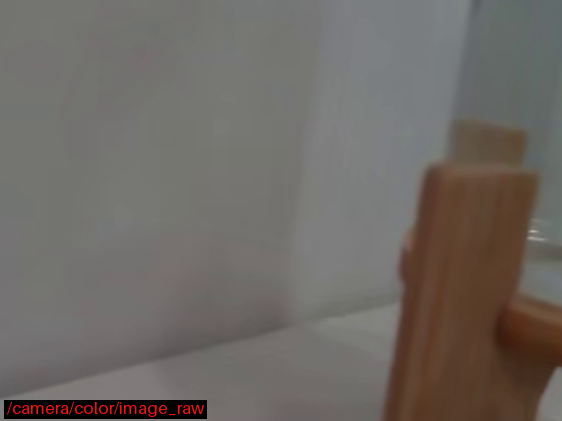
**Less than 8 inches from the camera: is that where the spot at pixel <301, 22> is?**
no

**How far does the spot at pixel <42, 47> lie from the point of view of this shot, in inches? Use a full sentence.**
Relative to the camera, the spot at pixel <42, 47> sits at a depth of 15.2 inches.

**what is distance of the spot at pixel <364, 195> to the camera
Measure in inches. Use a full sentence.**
Relative to the camera, the spot at pixel <364, 195> sits at a depth of 22.9 inches.

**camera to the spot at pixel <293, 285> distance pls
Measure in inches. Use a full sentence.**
The image puts the spot at pixel <293, 285> at a depth of 21.8 inches.

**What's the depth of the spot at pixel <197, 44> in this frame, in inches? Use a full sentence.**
The image puts the spot at pixel <197, 44> at a depth of 17.7 inches.

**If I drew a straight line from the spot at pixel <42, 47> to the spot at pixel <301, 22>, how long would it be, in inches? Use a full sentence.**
The vector from the spot at pixel <42, 47> to the spot at pixel <301, 22> has a length of 6.3 inches.

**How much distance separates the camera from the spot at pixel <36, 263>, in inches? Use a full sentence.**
The z-distance from the camera to the spot at pixel <36, 263> is 16.3 inches.

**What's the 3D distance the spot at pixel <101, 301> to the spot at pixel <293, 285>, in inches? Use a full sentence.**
The direct distance between the spot at pixel <101, 301> and the spot at pixel <293, 285> works out to 5.5 inches.

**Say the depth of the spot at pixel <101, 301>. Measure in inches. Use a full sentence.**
Measured from the camera, the spot at pixel <101, 301> is 17.7 inches away.

